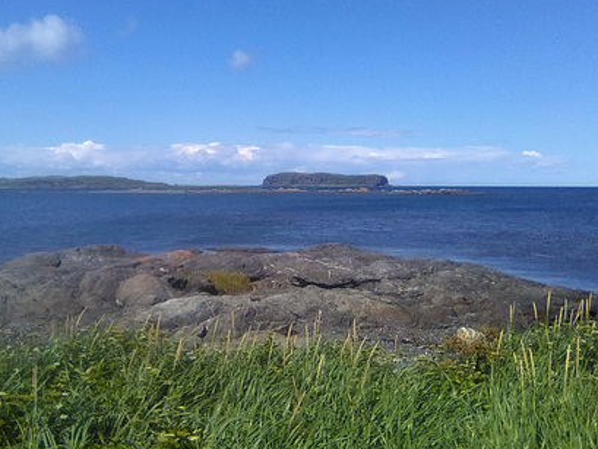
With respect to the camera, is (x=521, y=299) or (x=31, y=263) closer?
(x=521, y=299)

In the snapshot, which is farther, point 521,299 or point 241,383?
point 521,299

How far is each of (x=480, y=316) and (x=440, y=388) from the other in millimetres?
10280

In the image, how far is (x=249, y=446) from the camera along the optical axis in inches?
204

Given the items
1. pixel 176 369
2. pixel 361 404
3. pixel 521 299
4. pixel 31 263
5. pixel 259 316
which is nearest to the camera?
pixel 361 404

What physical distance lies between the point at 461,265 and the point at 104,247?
47.3 ft

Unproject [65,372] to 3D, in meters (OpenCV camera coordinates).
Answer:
(-2.24, 1.41, 6.69)

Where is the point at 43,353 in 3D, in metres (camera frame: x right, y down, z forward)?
(-2.74, 1.38, 7.50)

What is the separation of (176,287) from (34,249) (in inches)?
748

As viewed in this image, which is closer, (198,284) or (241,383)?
(241,383)

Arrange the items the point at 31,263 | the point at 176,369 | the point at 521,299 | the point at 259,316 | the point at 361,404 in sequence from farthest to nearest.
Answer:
the point at 31,263 > the point at 521,299 > the point at 259,316 > the point at 176,369 > the point at 361,404

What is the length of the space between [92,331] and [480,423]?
493 centimetres

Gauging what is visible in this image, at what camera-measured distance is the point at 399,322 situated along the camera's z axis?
16652 millimetres

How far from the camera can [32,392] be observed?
19.5 ft

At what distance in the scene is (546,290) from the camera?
2046 centimetres

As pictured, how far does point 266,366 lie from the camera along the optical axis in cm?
736

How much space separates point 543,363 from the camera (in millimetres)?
7606

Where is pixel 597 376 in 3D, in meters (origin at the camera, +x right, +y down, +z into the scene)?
(2.87, 1.47, 7.04)

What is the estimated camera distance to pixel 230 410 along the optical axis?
6050 millimetres

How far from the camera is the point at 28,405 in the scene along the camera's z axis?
5832mm

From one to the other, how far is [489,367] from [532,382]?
5.94 feet

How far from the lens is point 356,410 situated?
6139 millimetres

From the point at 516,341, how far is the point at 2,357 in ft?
19.4
